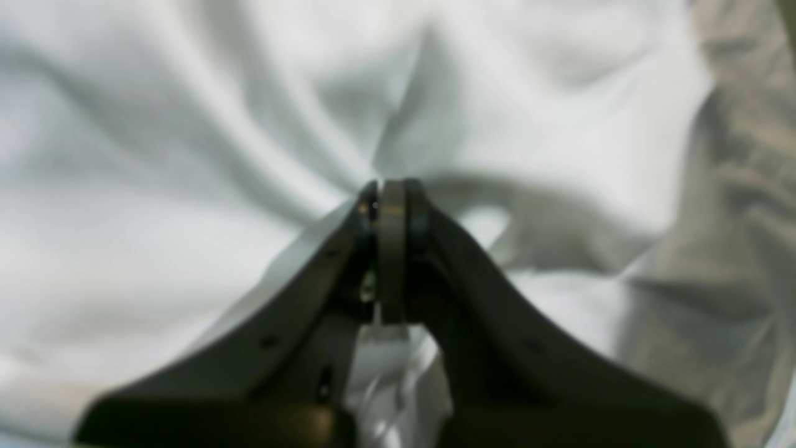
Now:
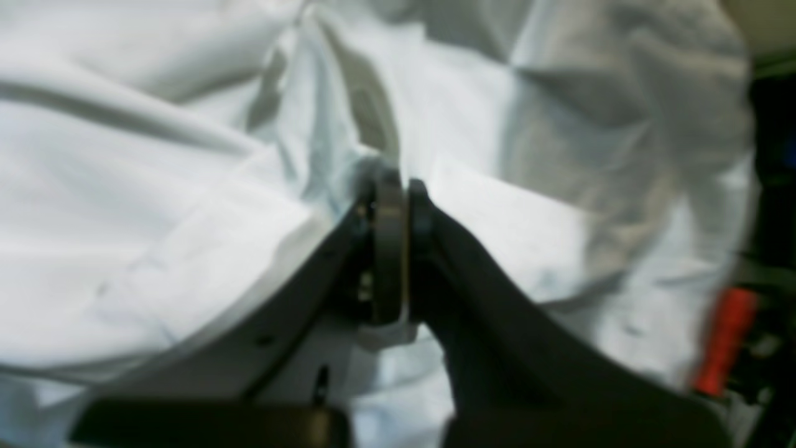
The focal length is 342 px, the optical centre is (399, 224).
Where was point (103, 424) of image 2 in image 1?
on the gripper
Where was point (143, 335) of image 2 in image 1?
out of view
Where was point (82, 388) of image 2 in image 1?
out of view
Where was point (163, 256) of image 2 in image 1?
out of view
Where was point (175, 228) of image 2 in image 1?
out of view
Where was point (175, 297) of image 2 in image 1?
out of view
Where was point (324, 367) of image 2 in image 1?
on the gripper
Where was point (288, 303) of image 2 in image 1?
on the gripper
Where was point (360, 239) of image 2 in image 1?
on the gripper
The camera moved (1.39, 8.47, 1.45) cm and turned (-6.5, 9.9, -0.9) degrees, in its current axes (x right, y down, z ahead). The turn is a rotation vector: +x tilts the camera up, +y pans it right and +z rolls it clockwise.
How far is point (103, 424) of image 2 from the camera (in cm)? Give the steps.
Match in image 1: it moves with the camera, so can't triangulate
Depth: about 3.6 cm
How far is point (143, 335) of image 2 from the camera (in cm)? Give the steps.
Match in image 1: out of view, so can't triangulate
Depth: about 10.5 cm
